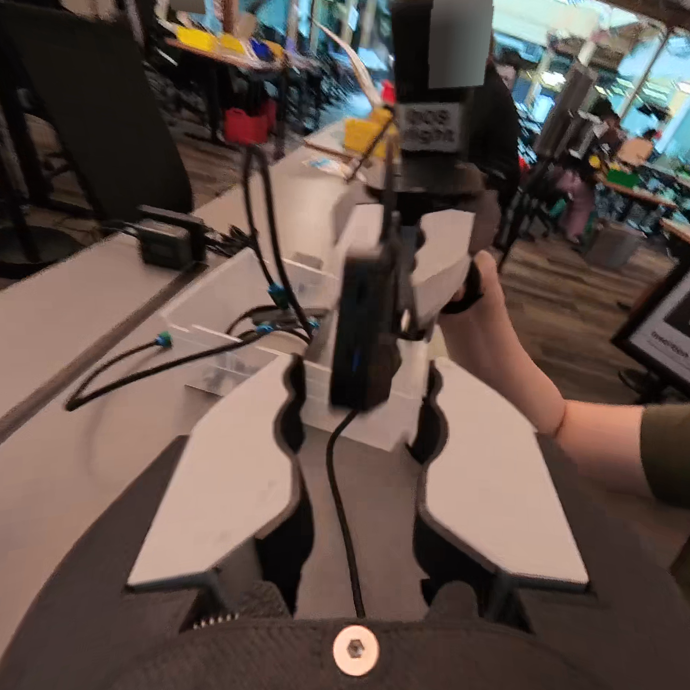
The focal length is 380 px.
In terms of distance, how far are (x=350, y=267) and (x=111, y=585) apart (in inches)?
4.08

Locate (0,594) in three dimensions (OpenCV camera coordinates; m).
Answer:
(-0.246, 0.181, 0.270)

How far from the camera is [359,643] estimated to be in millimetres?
48

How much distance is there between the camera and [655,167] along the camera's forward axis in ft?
14.506

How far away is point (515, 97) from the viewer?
17.187 ft

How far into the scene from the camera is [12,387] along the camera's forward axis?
423 mm

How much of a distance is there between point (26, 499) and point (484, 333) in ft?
1.400

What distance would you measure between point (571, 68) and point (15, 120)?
257.0 cm

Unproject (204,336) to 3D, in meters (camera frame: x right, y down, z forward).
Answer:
(-0.147, -0.006, 0.418)

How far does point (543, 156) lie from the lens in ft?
5.590

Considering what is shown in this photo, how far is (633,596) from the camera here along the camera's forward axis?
0.173 feet

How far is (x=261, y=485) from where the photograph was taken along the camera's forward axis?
0.077 m

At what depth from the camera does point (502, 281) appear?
2.992m

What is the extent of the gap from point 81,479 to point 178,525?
0.365 meters

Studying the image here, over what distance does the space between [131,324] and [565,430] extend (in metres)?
0.576

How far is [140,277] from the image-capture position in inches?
25.63

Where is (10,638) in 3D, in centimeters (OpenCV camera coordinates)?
(-22.6, 20.0, 25.1)

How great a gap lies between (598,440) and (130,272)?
708mm
